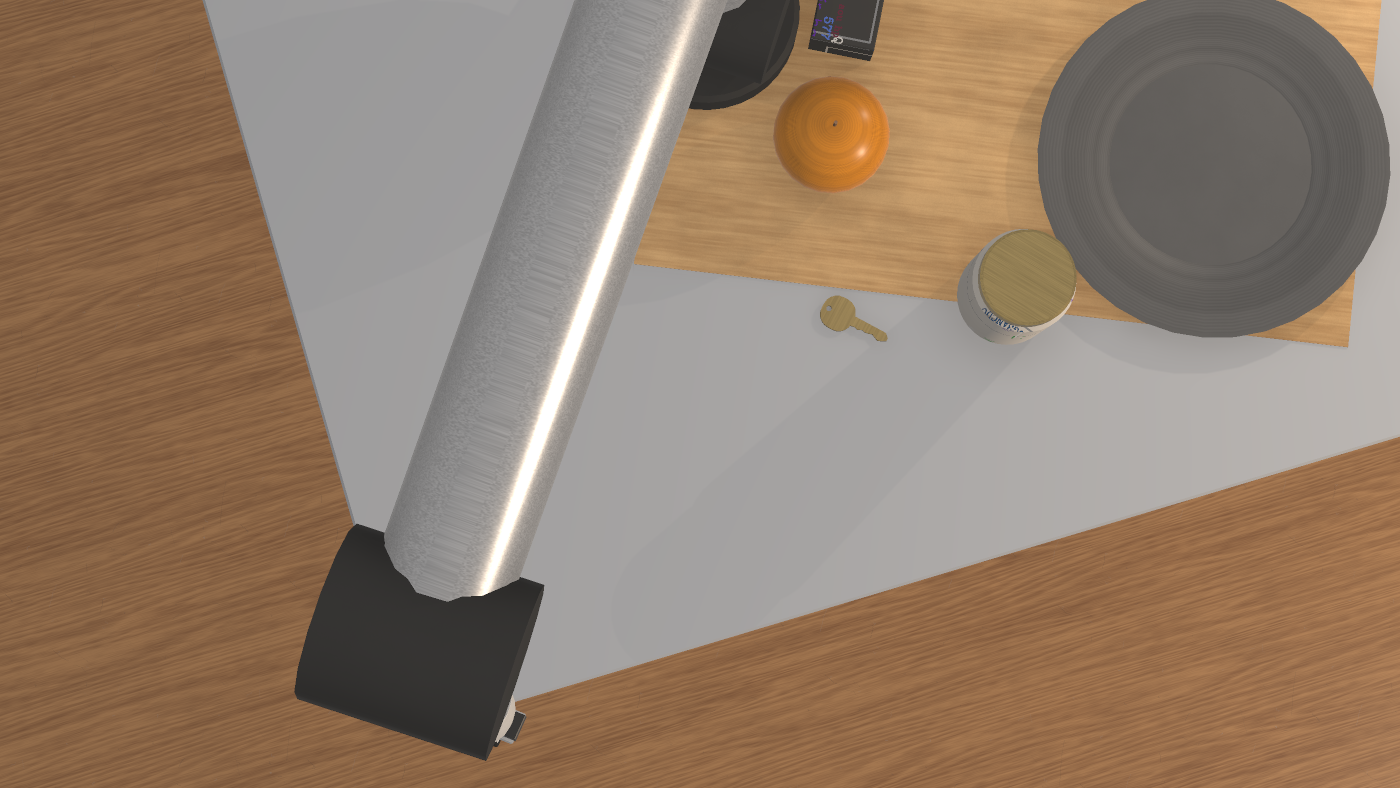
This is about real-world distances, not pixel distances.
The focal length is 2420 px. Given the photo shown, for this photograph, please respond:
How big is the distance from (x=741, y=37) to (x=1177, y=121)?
0.344 metres

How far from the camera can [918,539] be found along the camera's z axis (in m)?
1.734

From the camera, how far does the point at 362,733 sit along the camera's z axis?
8.138ft

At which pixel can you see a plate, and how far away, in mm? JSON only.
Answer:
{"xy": [1214, 164], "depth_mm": 1751}

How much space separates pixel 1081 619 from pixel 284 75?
111.8cm

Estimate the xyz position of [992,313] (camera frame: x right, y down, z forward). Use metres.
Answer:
(0.199, -0.055, 1.646)

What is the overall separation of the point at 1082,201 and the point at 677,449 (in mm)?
341

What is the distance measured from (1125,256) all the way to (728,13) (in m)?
0.346

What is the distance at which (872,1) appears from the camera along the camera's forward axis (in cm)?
172.3

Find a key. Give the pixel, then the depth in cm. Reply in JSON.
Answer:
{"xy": [846, 318], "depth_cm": 174.1}

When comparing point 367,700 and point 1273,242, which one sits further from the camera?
point 1273,242

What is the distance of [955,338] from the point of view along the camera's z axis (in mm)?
1745

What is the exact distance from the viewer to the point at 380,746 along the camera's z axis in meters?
2.480

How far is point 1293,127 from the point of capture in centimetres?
175.3

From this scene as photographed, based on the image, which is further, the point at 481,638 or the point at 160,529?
the point at 160,529

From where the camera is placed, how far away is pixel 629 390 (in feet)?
5.706

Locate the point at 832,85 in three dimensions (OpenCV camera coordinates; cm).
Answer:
(9.2, -21.5, 169.0)

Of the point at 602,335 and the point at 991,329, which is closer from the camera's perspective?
the point at 602,335

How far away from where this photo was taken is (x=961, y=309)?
5.668 ft
